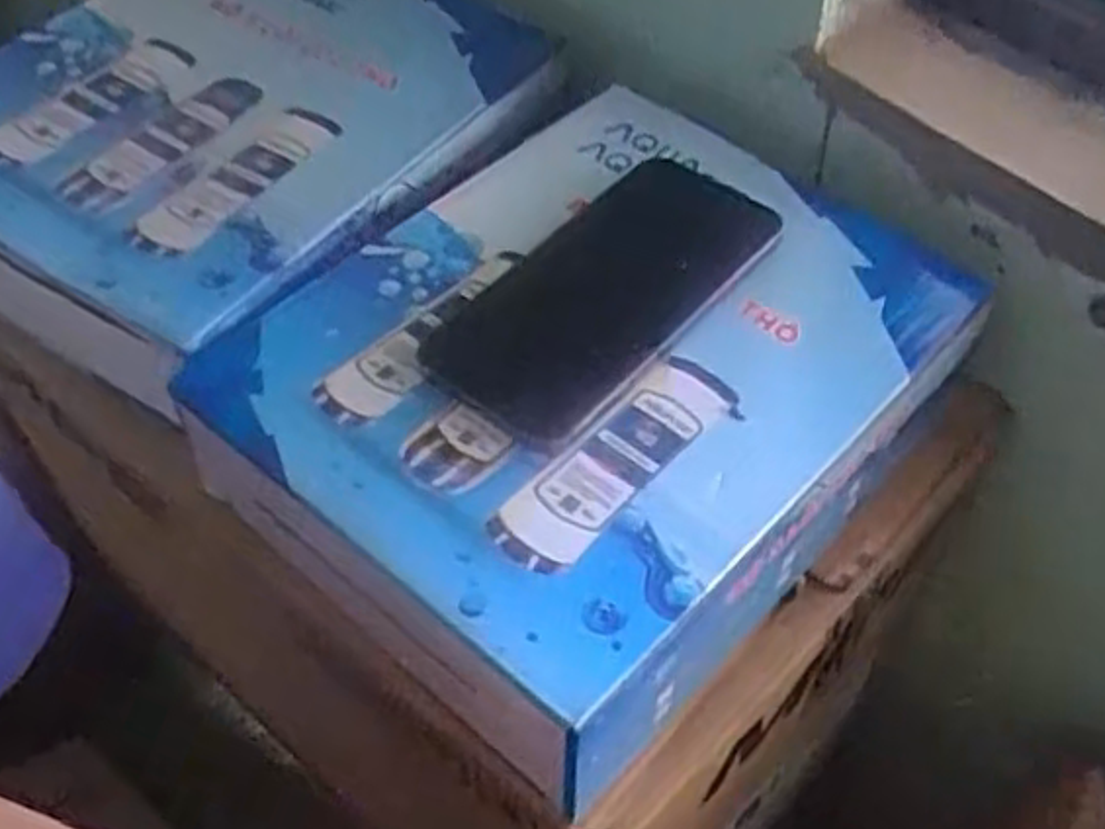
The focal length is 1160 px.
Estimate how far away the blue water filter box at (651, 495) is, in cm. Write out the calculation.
Opposite edges: (905, 236), (463, 724)
Actual size ≈ 28.2 cm
Apparent size = √((905 - 463)² + (724 - 236)²) = 658 px
Depth = focal length × actual size / apparent size = 1160 × 28.2 / 658 = 49.7 cm
